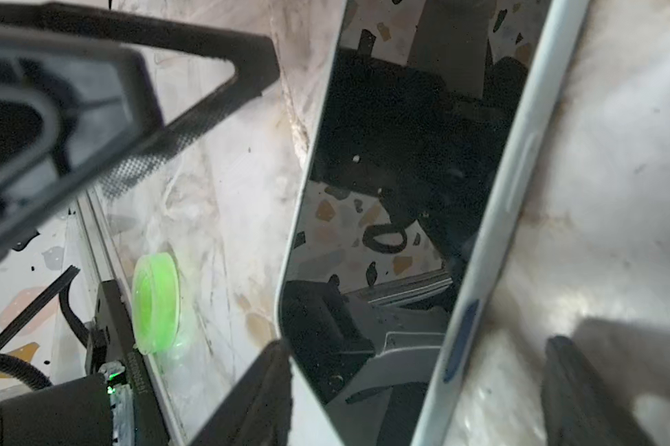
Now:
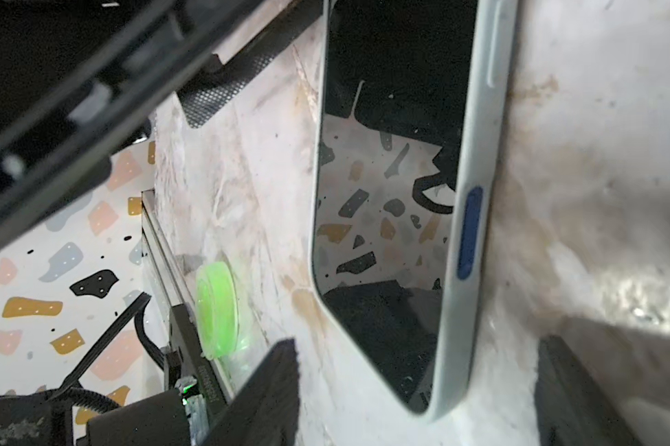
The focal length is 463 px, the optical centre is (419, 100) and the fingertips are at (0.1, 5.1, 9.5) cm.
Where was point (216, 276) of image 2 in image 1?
[159, 269]
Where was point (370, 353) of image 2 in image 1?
[334, 418]
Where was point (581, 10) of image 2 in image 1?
[610, 163]
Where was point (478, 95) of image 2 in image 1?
[493, 218]
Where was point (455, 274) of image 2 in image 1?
[440, 378]
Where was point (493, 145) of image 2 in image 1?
[497, 261]
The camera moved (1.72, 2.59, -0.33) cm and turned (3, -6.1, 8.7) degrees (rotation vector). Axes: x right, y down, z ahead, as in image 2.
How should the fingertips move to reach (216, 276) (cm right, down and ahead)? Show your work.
Same point in image 1: (159, 269)
Lens distortion: small
With the camera's turn undone = (159, 269) rotated by (-3, 6.1, -8.7) degrees = (244, 321)
Parallax in y = 321 - 276 = 45 px
Pixels from centre = 321 - 100 = 221 px
Depth = (focal length · move down - pixels from centre · move ahead) / parallax = (463 · 2.59 - 221 · (-0.33)) / 45 = (1199.17 - (-72.93)) / 45 = 1272.1 / 45 = 28.3 cm
Right of the camera ≈ -12.3 cm
Down from the camera ≈ 10.0 cm
From the fingertips = (right, down, depth) - fingertips = (-12.3, 10.0, 28.3) - (0.1, 5.1, 9.5) = (-12.4, 4.9, 18.8) cm
Between the fingers? no
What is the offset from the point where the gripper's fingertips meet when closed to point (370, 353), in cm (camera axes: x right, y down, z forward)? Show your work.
Same point in image 1: (334, 418)
Lens distortion: small
With the camera's turn undone = (334, 418) rotated by (-3, 6.1, -8.7) degrees = (434, 458)
Parallax in y = 458 - 353 = 105 px
Pixels from centre = 458 - 100 = 358 px
Depth = (focal length · move down - pixels from centre · move ahead) / parallax = (463 · 2.59 - 358 · (-0.33)) / 105 = (1199.17 - (-118.14)) / 105 = 1317.31 / 105 = 12.5 cm
Right of the camera ≈ -1.3 cm
Down from the camera ≈ 6.3 cm
From the fingertips = (right, down, depth) - fingertips = (-1.3, 6.3, 12.5) - (0.1, 5.1, 9.5) = (-1.4, 1.2, 3.0) cm
Between the fingers? no
